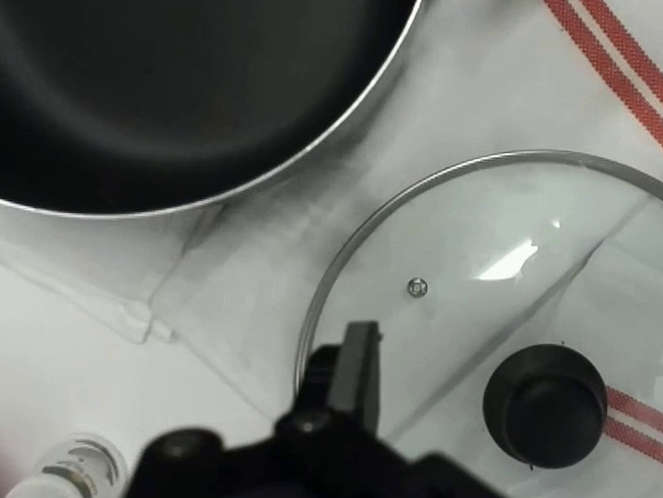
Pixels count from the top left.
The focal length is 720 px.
1. Is pixel <497, 15> at less than 20 centimetres from the camera?
no
2. Depth estimate for the pot at <182, 60>, please.
The pot at <182, 60> lies at roughly 38.2 centimetres from the camera.
3. For this image, determine the depth of the knob at <545, 408>.
The knob at <545, 408> appears at a camera distance of 31.8 centimetres.
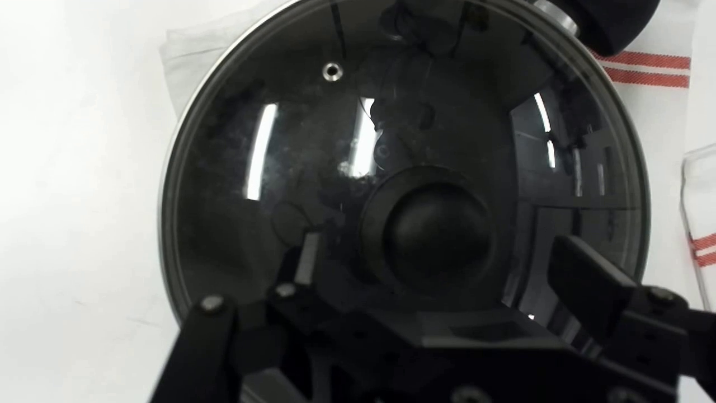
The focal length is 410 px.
4. Is pixel <348, 343> at less than 4 centimetres from the camera?
no
5. Depth estimate for pixel <631, 339>, please.
Pixel <631, 339> lies at roughly 9.1 centimetres from the camera.
6. For this image, determine the depth of pixel <75, 153>.
Pixel <75, 153> appears at a camera distance of 30.8 centimetres.
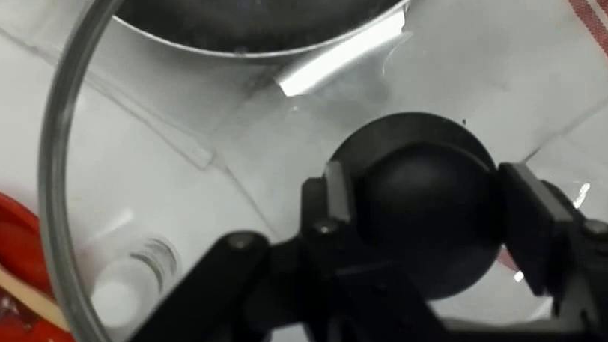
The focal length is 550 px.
7. Is pixel <132, 37> at less than 50 centimetres from the camera?
yes
8. Depth estimate for pixel <7, 156>, please.
Pixel <7, 156> lies at roughly 40.7 centimetres from the camera.
9. For this image, determine the depth of pixel <246, 299>.
Pixel <246, 299> appears at a camera distance of 10.6 centimetres.
